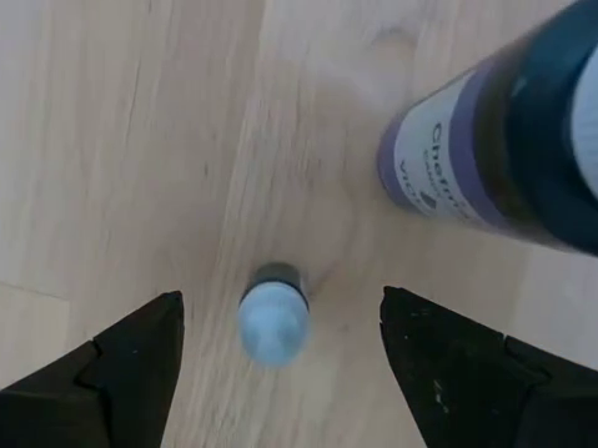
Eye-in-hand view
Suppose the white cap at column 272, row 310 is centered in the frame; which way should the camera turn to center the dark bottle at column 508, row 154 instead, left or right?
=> right
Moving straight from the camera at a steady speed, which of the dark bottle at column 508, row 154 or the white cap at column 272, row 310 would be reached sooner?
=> the dark bottle
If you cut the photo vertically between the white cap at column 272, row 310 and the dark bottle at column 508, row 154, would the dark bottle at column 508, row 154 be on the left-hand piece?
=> no
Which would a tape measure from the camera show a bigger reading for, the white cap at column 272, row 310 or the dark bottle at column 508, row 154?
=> the white cap
